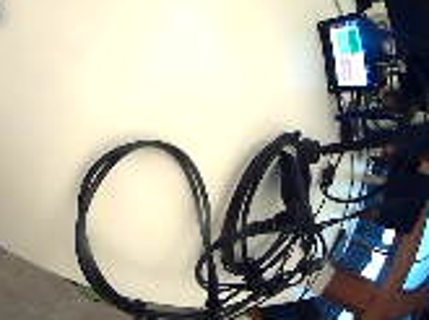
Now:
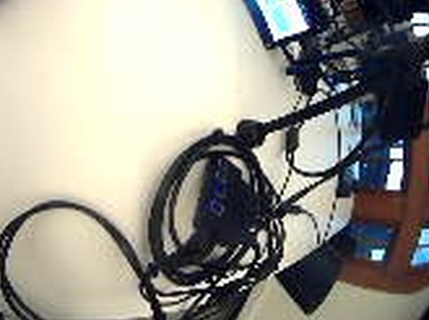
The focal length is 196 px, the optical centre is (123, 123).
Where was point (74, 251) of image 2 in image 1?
[149, 207]
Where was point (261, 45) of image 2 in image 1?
[325, 85]
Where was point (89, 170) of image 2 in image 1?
[200, 124]
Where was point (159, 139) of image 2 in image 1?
[254, 122]
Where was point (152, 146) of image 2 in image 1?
[248, 126]
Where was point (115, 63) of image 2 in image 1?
[239, 44]
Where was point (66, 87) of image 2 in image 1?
[202, 42]
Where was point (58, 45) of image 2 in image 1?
[202, 7]
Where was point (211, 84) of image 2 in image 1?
[292, 97]
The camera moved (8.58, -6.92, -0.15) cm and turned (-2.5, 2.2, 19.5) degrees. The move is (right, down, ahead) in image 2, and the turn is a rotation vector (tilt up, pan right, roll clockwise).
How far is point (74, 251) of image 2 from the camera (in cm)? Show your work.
In image 1: (149, 207)
Lens distortion: too large to triangulate
Estimated depth: about 16.7 cm
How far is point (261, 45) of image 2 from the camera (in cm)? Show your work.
In image 1: (325, 85)
Lens distortion: too large to triangulate
Estimated depth: about 24.3 cm
